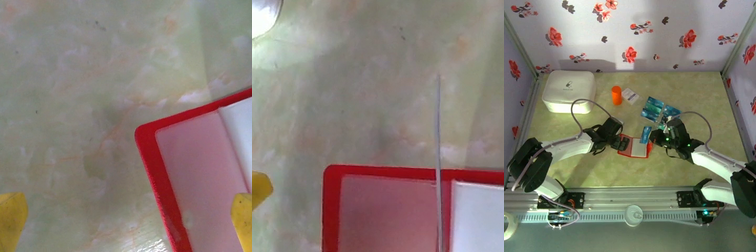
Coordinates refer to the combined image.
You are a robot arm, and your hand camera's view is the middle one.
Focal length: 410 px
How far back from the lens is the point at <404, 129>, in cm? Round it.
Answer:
approx. 25 centimeters
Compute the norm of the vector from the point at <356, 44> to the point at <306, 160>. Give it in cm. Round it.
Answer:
approx. 11 centimeters
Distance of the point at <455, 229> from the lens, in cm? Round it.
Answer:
approx. 20 centimeters
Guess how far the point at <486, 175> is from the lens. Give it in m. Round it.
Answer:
approx. 0.20 meters
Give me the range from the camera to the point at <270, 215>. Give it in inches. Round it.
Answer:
approx. 16 inches
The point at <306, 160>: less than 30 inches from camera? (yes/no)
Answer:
yes
